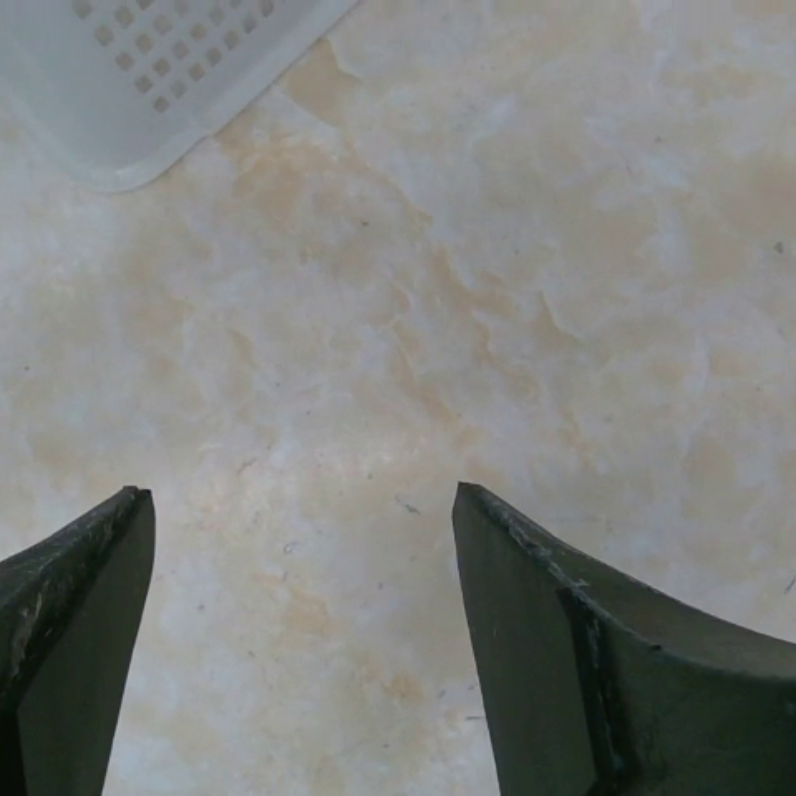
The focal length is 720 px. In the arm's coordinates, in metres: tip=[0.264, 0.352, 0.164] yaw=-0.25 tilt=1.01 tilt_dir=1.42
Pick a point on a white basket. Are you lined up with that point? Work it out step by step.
White basket: at (123, 75)
Going straight down, the gripper lands at: (362, 502)
Error right in the picture ≈ -0.111 m
Error up in the picture ≈ 0.197 m
Picture right, in the arm's axes = (cos(yaw), sin(yaw)) = (cos(-0.25), sin(-0.25)) = (0.969, -0.247)
Picture up, in the arm's axes = (-sin(yaw), cos(yaw)) = (0.247, 0.969)
Move = error right · picture right + error up · picture up = -0.111 · (0.969, -0.247) + 0.197 · (0.247, 0.969) = (-0.059, 0.218) m
Goal = tip + move = (0.264, 0.352) + (-0.059, 0.218) = (0.205, 0.570) m
Distance to move = √((-0.059)² + 0.218²) = 0.226 m
Lined up (within 0.02 m)? 0.226 ≥ 0.02, so no
